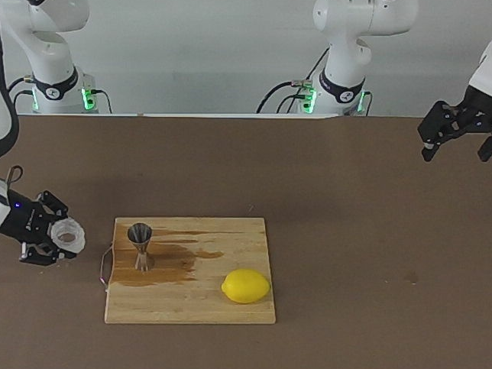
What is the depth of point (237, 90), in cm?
199.3
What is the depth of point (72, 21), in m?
1.108
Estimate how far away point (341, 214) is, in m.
1.070
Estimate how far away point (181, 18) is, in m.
1.705
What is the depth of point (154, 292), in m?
0.926
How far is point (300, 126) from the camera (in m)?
1.239
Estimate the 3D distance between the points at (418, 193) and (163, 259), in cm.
61.9
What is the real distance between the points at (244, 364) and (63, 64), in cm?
88.3
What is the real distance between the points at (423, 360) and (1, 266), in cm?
85.1
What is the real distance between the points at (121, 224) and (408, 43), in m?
1.441
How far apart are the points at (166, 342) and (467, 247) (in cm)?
68.3
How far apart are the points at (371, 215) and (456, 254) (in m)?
0.189
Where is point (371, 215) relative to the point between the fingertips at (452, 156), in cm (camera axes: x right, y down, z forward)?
0.0, 10.0, 32.7
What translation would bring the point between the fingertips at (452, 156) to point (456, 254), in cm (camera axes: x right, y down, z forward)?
16.0, 18.4, 27.2
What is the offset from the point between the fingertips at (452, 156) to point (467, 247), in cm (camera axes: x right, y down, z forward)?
19.1, 16.8, 28.6
